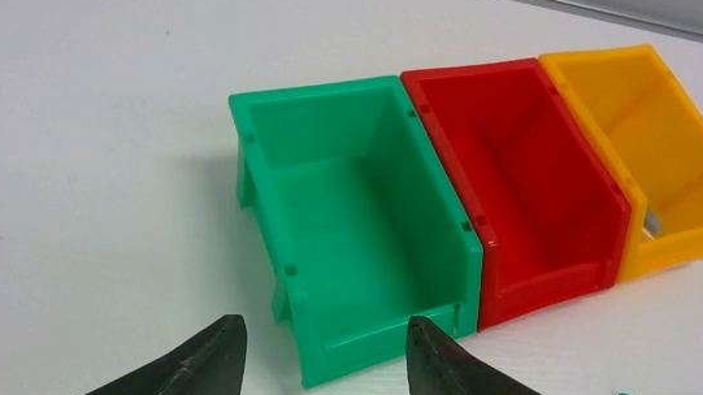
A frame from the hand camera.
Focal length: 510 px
Query: Nearer to the end effector: the red plastic bin at pixel (546, 209) or the yellow bin at pixel (682, 178)?
Result: the red plastic bin
